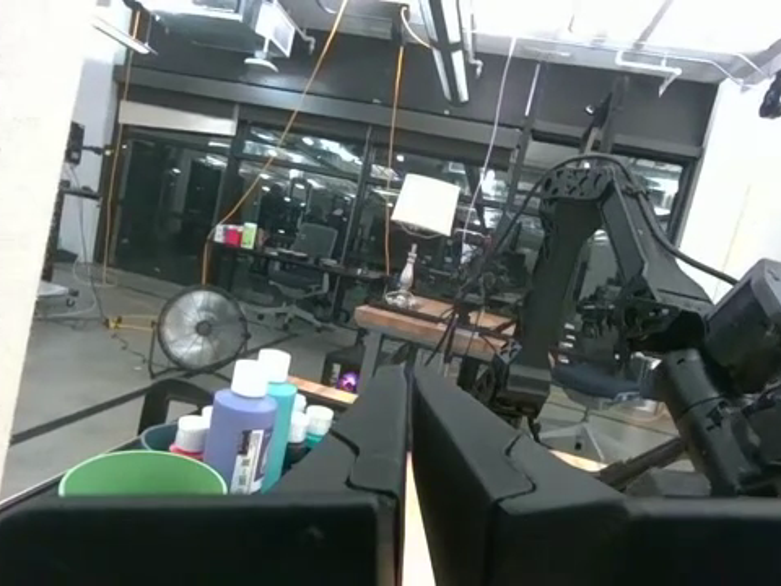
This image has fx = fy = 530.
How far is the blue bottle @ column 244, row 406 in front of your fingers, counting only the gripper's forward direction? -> 27.8 cm
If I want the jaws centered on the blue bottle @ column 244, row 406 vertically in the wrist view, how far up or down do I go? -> Down by 17.5 cm
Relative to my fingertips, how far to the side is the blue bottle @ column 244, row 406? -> Left by 11.3 cm
